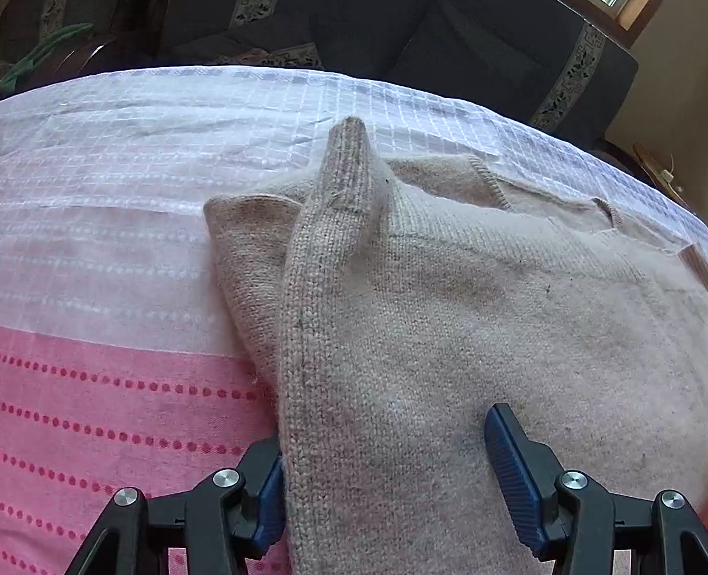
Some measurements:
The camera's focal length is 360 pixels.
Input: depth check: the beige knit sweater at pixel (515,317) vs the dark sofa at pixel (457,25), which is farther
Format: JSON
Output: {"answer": "dark sofa"}
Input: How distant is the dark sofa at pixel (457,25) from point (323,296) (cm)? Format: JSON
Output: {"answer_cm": 101.9}
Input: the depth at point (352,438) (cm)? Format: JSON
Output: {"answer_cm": 9.0}
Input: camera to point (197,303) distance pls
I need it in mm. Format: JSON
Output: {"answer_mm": 141}
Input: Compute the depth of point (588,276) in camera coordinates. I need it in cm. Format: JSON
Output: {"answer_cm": 17.3}
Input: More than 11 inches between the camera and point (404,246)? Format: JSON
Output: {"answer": false}
